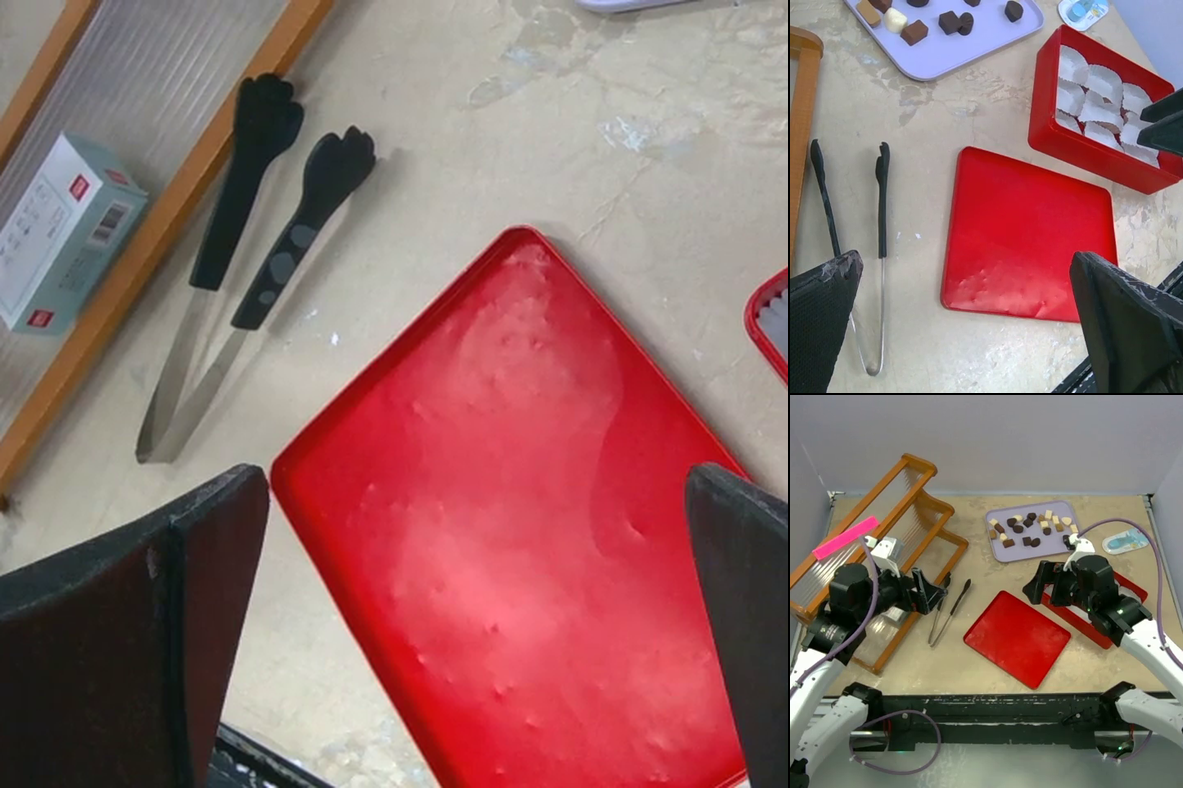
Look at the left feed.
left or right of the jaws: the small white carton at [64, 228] Left
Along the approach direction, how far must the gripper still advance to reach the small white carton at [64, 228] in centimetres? 25.5 cm
